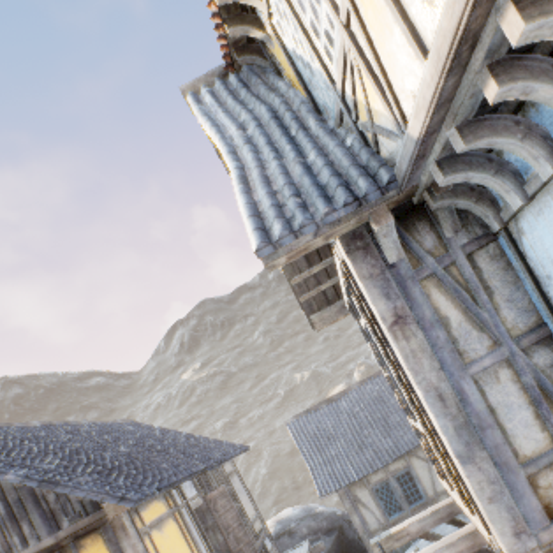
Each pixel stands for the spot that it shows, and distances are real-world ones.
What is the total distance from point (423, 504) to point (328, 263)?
1417 centimetres

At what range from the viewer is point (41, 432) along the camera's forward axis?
13664mm

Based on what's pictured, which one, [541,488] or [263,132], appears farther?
[263,132]

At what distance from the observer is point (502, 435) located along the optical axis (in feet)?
13.8

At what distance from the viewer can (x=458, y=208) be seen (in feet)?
15.2

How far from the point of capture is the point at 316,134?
5.47 metres

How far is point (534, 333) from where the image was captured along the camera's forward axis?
14.1ft

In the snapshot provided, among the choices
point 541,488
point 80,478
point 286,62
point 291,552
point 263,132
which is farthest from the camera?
point 291,552

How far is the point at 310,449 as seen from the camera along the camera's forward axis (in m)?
20.8

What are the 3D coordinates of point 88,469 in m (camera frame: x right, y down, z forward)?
(-3.23, 3.44, 10.07)

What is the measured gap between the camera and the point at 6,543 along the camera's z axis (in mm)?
9009

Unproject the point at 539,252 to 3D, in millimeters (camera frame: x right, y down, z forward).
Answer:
(1937, -168, 3951)

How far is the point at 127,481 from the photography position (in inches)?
378

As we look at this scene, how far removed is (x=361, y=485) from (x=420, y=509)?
230 cm

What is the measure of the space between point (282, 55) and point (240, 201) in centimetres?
217

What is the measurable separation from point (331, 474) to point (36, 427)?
32.6ft

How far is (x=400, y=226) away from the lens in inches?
183

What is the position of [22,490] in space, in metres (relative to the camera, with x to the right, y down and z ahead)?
(-3.96, 3.44, 9.19)

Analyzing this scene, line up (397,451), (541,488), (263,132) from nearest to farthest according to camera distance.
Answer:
(541,488) < (263,132) < (397,451)

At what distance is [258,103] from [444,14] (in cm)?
391

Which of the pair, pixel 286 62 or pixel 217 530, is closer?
pixel 286 62

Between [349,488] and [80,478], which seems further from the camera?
[349,488]

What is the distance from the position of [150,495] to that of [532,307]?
7075mm
